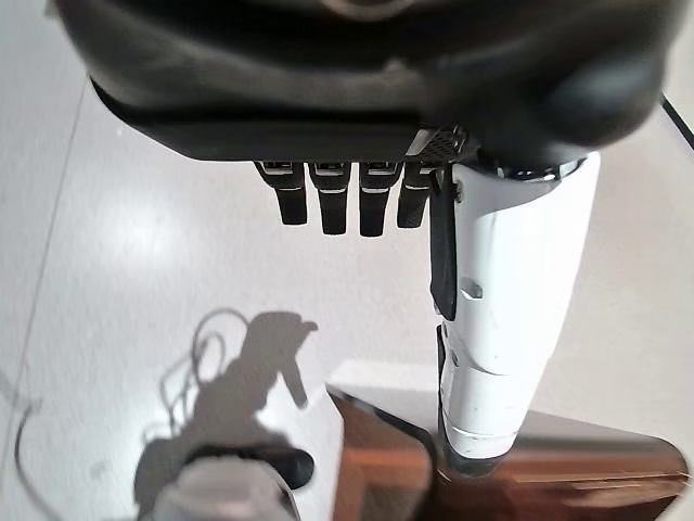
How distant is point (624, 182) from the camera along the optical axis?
106.5 centimetres

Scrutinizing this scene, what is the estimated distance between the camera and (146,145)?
673 millimetres

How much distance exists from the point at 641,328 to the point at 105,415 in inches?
43.93

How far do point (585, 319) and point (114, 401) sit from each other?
937mm

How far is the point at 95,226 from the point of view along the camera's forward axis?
23.28 inches

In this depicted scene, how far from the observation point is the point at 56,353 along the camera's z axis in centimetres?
51.0

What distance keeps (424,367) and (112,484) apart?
50.4 cm

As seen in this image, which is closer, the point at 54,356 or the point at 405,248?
the point at 54,356

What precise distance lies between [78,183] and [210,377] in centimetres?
40.9

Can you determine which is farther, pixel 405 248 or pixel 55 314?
pixel 405 248

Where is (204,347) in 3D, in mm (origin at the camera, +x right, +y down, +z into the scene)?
(-245, 147, 565)

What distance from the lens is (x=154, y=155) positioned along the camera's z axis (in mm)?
670

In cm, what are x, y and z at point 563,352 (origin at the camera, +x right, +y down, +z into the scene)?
(44.9, 21.0, 77.2)

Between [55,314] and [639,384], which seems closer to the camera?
[55,314]

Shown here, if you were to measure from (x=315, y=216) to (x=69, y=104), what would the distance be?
0.503 metres

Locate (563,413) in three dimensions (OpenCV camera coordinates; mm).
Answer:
(416, 317, 715)

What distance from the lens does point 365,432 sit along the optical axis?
58.8 centimetres

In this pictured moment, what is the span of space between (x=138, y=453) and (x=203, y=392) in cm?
10.8

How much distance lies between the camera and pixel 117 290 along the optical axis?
0.562 meters

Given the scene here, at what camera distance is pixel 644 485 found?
33.6 cm

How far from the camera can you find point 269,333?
605mm
